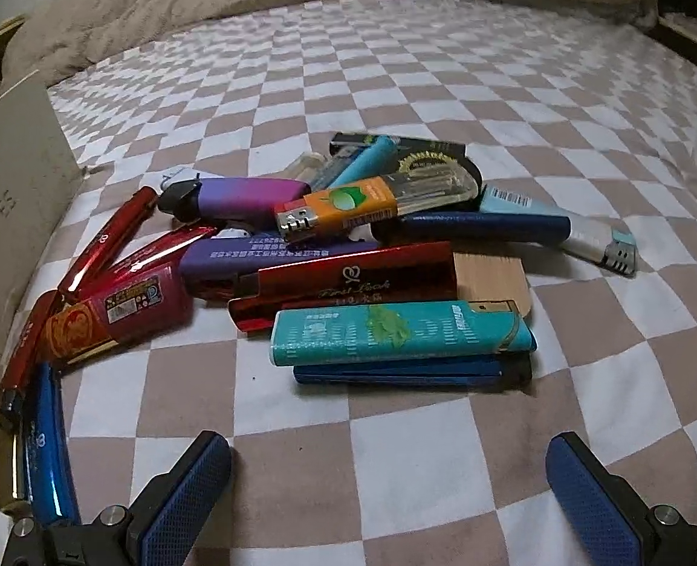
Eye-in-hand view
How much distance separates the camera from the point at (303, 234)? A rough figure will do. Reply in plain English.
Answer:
Roughly 139 mm from the viewpoint.
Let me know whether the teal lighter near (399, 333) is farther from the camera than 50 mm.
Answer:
Yes
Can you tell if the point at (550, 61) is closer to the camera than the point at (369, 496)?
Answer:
No
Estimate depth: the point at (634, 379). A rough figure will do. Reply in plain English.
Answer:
The point at (634, 379) sits about 103 mm away.
